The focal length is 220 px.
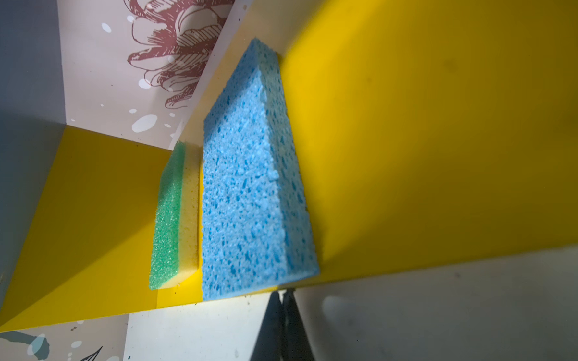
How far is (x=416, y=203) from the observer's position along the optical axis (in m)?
0.066

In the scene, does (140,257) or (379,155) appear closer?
(379,155)

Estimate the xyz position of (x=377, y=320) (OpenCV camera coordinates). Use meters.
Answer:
(0.030, 0.044, 0.075)

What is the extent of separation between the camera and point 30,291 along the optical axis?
18.9cm

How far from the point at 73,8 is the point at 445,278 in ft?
1.461

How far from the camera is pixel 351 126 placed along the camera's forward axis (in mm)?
83

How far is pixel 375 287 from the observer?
0.253 feet

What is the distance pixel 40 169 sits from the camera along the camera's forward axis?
205 mm

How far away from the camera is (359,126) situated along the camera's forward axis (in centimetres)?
8.1

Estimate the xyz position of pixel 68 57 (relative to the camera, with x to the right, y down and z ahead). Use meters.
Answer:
(-0.326, -0.170, 0.310)

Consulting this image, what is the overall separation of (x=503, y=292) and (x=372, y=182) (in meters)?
0.040

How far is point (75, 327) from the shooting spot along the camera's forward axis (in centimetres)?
44.3

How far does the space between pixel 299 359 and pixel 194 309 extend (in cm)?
17.1

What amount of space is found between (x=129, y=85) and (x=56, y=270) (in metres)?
0.283

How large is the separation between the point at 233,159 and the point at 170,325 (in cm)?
22.2

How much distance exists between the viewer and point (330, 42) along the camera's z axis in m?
0.096

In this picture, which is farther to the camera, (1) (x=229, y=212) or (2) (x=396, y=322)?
(1) (x=229, y=212)

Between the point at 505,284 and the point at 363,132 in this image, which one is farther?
the point at 363,132

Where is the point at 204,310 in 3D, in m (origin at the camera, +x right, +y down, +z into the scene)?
(-0.068, 0.099, 0.176)

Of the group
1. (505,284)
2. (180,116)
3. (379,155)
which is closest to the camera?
(505,284)

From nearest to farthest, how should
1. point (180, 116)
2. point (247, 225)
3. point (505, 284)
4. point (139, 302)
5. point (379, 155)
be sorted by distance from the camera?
1. point (505, 284)
2. point (379, 155)
3. point (247, 225)
4. point (139, 302)
5. point (180, 116)

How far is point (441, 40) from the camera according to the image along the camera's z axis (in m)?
0.064

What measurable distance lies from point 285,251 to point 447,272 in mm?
48
